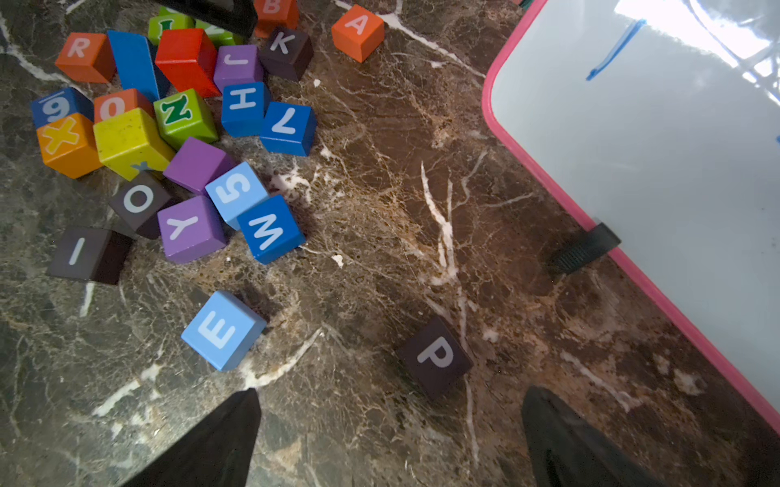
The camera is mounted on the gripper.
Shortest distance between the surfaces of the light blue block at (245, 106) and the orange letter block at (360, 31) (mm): 67
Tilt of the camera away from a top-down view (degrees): 19
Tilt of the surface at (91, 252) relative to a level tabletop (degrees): 2
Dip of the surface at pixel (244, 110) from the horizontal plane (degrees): 3
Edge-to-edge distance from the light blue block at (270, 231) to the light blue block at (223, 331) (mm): 22
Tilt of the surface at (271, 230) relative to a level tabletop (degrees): 0
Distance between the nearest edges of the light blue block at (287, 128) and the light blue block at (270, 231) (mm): 36
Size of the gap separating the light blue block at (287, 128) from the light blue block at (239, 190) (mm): 18
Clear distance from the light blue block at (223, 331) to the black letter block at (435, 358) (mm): 75
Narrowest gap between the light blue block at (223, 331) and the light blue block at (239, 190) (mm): 39
